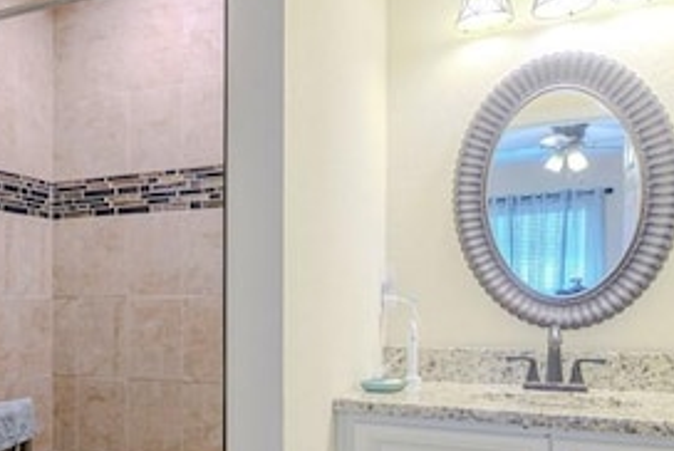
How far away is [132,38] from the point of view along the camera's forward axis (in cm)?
266

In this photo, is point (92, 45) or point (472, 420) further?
point (92, 45)

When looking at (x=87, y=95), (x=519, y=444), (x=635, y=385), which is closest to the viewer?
(x=519, y=444)

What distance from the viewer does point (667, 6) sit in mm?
2374

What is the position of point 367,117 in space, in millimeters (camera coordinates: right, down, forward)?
(70, -307, 2307)

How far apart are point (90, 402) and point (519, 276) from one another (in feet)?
4.94

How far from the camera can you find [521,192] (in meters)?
2.40

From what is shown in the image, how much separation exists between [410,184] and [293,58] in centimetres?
95

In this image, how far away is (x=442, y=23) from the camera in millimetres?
2514

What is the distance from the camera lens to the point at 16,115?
8.34 ft

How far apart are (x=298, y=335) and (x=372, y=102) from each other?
989 mm

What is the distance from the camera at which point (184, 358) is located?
2.51 m

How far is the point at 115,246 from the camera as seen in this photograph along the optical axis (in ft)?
8.59

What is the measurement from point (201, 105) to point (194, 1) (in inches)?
14.3

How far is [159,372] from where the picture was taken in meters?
2.53

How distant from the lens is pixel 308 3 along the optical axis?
5.72ft

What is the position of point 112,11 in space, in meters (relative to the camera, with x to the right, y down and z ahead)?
(-0.82, -0.78, 2.69)

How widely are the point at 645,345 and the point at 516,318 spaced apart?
0.33 m

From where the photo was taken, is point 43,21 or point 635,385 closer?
point 635,385

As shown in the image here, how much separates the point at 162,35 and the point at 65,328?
111cm

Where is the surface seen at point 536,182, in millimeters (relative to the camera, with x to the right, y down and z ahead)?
(550, -114, 2397)

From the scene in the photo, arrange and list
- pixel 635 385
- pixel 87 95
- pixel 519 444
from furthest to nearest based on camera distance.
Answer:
pixel 87 95, pixel 635 385, pixel 519 444

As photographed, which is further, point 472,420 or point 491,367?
point 491,367
